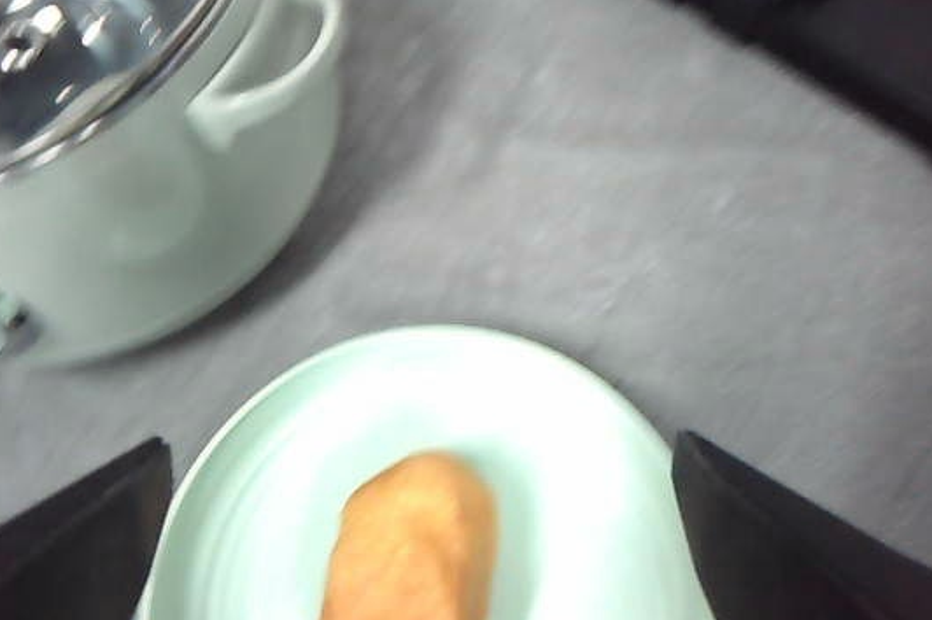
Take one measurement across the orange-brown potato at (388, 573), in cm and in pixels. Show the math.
Physical size ≈ 5.3 cm
Edges: (330, 563), (488, 591)
Apparent size = √((488 - 330)² + (591 - 563)²) = 160 px
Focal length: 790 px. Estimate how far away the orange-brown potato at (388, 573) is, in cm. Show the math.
Distance from the camera = focal length · physical size / apparent size = 790 · 5.3 / 160 = 26.2 cm
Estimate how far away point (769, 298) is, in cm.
33.2
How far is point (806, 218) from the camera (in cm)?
34.7
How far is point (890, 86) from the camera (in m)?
0.346
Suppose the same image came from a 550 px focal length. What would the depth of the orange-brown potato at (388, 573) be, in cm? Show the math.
Distance from the camera = focal length · physical size / apparent size = 550 · 5.3 / 160 = 18.2 cm
